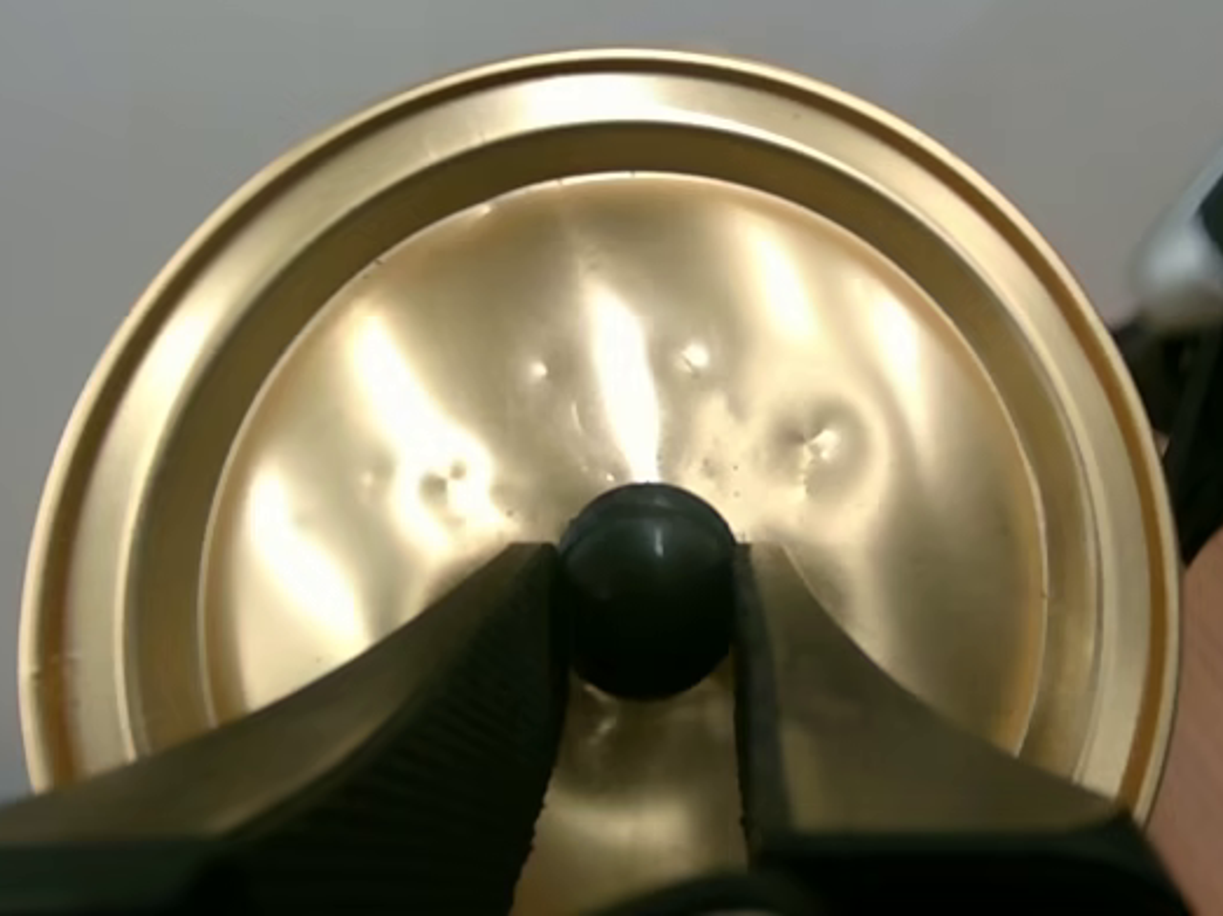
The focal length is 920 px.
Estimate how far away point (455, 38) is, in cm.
36.8
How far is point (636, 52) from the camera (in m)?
0.15
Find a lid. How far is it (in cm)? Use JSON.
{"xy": [565, 277], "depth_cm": 15.3}
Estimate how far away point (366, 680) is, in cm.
8.2
